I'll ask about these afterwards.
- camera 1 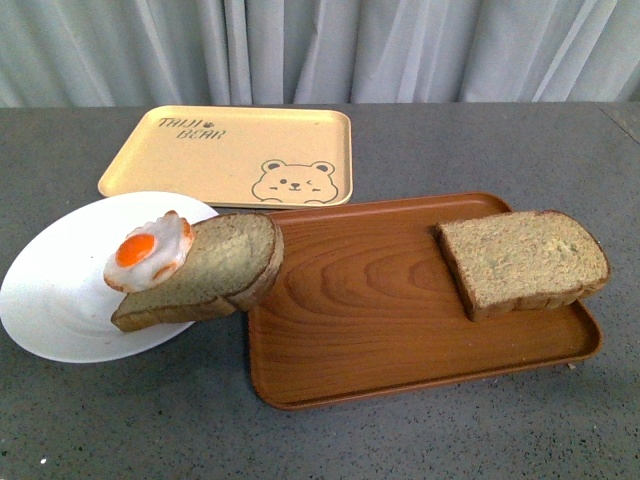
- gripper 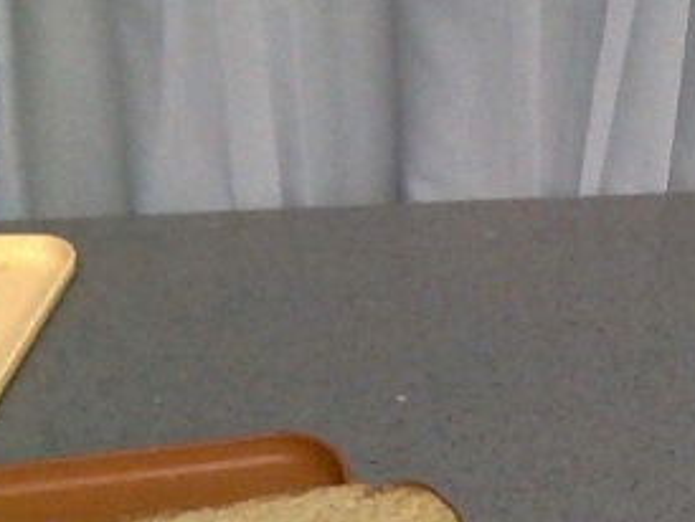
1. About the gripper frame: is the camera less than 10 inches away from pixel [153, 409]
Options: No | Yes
No
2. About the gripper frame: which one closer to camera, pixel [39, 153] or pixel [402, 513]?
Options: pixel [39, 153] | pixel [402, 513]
pixel [402, 513]
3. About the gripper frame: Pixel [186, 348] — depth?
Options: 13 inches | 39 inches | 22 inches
22 inches
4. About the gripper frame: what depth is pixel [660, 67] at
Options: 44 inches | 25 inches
25 inches
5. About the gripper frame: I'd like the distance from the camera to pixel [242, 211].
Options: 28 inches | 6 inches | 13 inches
28 inches
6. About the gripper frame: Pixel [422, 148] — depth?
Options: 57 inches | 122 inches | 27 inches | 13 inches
27 inches
